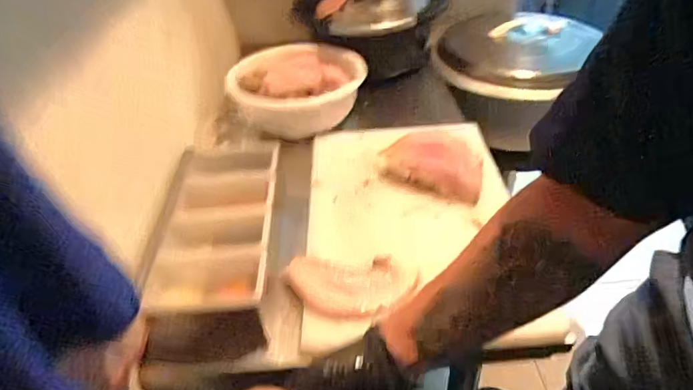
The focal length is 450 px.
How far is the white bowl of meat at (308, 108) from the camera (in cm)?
88.7
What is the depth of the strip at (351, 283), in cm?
55.2
